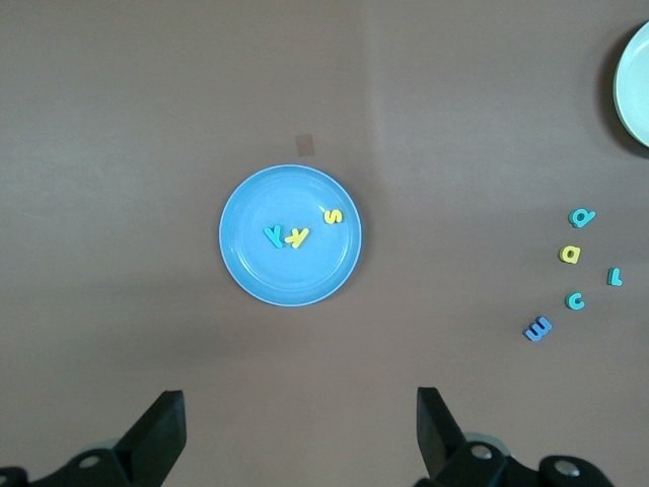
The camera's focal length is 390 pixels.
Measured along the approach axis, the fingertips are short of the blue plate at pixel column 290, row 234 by 406 millimetres.
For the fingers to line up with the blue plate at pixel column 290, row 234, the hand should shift 44 millimetres left.
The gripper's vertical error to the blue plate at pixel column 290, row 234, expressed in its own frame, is 46 millimetres up.
